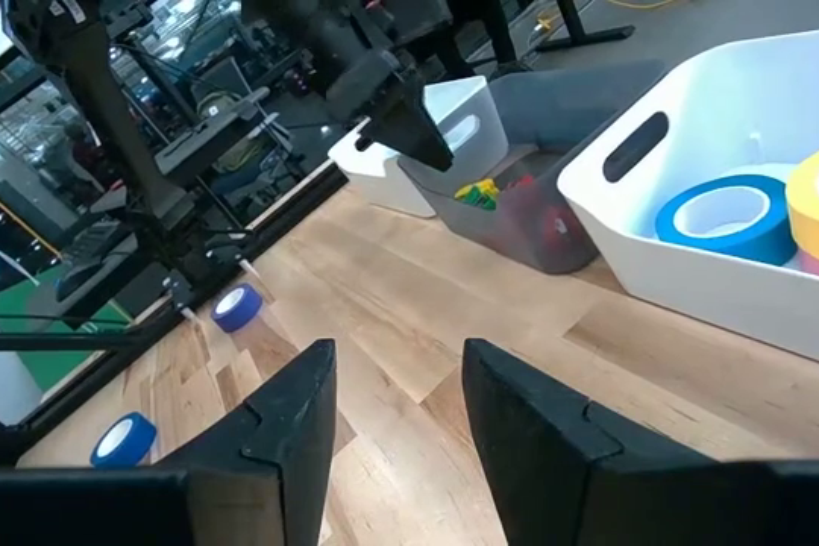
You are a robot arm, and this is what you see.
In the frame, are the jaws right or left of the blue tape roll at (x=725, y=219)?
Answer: left
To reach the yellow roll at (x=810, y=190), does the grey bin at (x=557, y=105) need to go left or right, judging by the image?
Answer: right
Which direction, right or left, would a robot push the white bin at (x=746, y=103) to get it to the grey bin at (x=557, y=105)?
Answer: left
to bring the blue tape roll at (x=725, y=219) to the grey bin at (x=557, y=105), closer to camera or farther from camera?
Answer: farther
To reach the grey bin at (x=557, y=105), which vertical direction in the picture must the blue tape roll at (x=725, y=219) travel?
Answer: up
